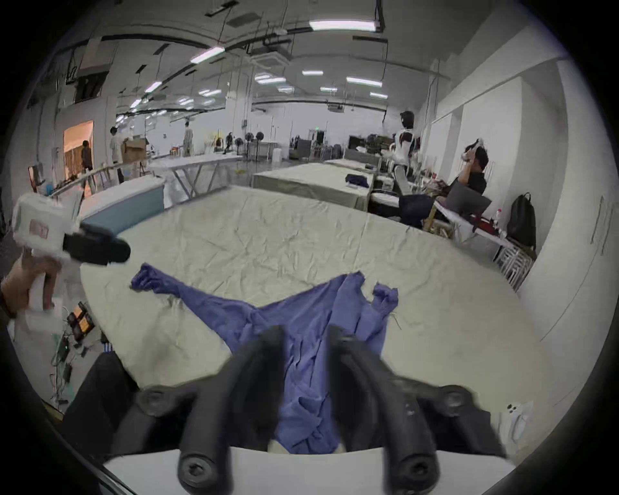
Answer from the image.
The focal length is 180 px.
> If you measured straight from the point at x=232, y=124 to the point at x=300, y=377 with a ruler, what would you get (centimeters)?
891
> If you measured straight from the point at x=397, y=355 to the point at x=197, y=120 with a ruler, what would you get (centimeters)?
1033
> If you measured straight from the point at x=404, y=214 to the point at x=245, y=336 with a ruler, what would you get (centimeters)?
161
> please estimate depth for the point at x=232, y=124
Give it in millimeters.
6336
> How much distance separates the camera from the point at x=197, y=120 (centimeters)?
623
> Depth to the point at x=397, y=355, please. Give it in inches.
13
